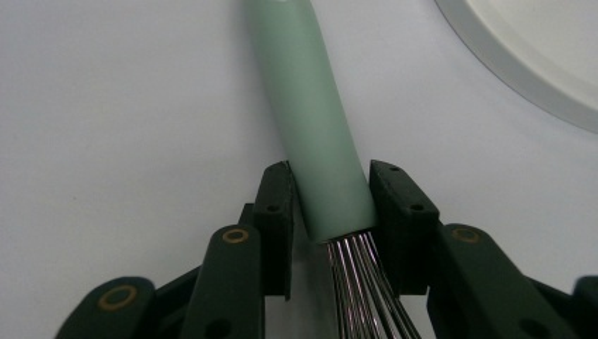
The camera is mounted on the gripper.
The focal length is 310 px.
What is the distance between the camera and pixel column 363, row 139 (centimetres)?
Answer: 12.0 centimetres or so.
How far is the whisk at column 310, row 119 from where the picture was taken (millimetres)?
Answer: Close to 86 millimetres.
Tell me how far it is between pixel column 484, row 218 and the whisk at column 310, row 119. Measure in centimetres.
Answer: My estimate is 8.3 centimetres.
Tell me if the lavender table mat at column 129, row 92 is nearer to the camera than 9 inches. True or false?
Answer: True
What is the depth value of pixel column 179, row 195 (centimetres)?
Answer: 10.8 centimetres, roughly.
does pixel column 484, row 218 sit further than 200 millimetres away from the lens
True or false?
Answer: False
